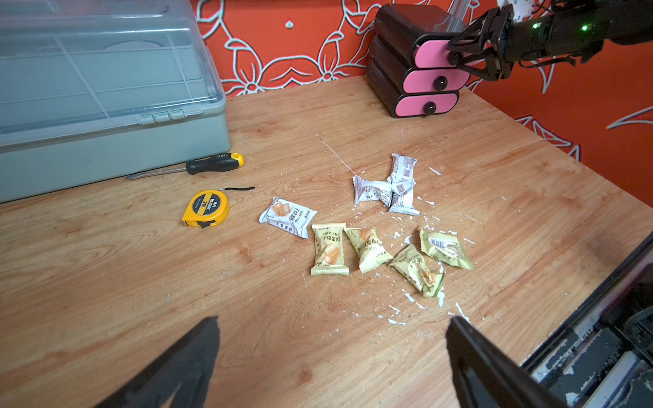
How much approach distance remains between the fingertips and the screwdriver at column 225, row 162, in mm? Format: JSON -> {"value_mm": 339}
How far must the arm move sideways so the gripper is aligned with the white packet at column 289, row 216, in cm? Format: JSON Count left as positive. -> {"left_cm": 6.4}
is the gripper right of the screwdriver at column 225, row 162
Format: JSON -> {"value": true}
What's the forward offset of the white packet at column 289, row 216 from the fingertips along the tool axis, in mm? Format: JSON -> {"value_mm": 252}
